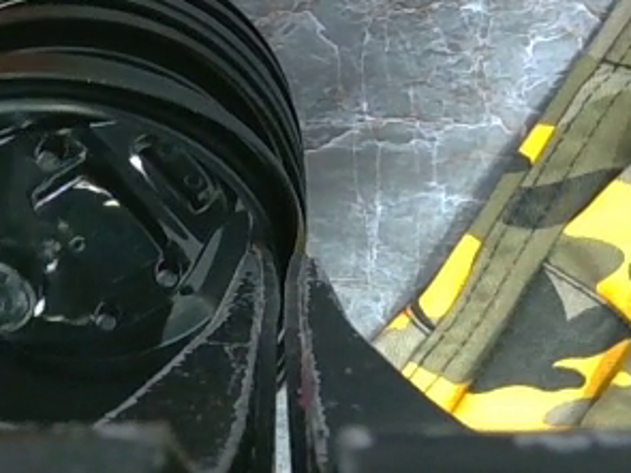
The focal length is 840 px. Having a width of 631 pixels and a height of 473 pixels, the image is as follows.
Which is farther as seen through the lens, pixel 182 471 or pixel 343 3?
pixel 343 3

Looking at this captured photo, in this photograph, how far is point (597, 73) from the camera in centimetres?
20.8

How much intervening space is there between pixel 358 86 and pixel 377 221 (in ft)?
0.13

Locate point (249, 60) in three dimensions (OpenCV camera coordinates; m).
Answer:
(-0.014, -0.036, 0.170)

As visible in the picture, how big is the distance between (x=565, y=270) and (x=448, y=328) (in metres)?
0.04

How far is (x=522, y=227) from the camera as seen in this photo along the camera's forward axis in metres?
0.22

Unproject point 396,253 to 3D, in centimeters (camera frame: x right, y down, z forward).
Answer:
(2.2, 0.4, 23.4)

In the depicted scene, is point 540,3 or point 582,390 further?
point 582,390

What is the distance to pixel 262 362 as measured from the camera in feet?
0.32

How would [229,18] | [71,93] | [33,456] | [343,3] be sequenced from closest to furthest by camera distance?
[33,456]
[71,93]
[229,18]
[343,3]

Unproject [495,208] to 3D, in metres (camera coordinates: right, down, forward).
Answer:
(0.047, -0.008, 0.221)

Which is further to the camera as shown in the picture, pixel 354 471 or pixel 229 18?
pixel 229 18

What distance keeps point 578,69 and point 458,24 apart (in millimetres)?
32

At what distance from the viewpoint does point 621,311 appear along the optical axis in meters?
0.23

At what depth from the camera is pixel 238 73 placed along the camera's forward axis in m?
0.16

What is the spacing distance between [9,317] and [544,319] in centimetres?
13.9

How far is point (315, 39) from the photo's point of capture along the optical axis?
0.21 m

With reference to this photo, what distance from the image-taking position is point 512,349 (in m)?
0.23

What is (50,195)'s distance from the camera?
15.2 centimetres

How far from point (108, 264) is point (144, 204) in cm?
1.5

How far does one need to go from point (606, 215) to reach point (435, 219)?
4.4 cm

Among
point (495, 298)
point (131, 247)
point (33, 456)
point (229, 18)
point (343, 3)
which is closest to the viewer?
point (33, 456)

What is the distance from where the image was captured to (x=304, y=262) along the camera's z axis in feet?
0.47
